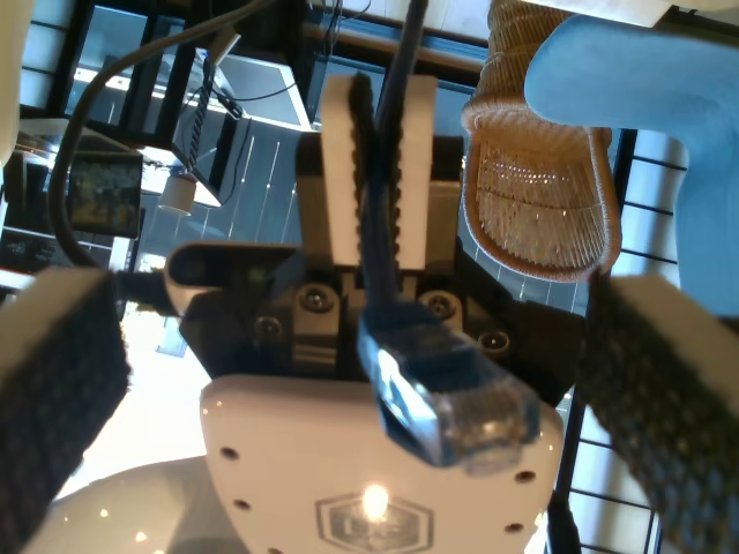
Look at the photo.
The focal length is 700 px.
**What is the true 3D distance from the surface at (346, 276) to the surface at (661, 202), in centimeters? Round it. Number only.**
309

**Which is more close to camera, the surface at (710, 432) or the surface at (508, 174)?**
surface at (710, 432)

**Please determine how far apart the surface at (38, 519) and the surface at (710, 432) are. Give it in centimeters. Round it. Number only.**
9

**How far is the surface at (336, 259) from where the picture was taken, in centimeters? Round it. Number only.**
16

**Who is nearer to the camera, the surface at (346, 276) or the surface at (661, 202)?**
surface at (346, 276)

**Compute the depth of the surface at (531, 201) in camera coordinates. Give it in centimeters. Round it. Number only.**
248

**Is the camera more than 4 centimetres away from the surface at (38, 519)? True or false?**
True.

